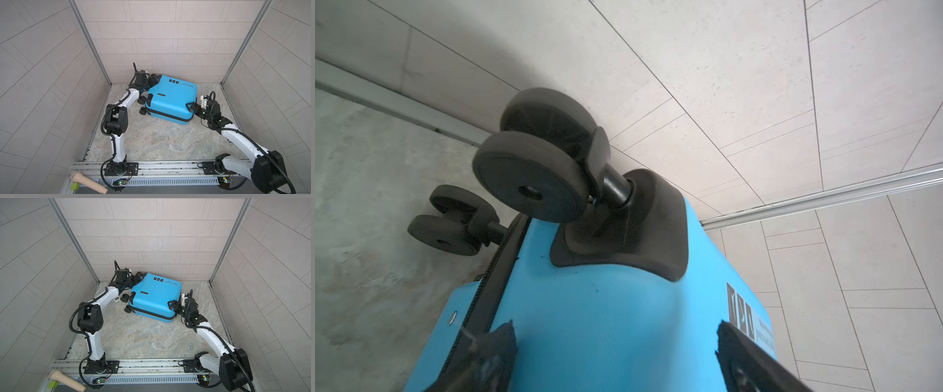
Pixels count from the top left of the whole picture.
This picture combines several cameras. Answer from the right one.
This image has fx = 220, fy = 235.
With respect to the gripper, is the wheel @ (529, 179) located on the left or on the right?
left

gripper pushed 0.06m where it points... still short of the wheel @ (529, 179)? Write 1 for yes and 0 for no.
0

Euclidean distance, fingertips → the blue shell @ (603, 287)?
roughly 1.8cm

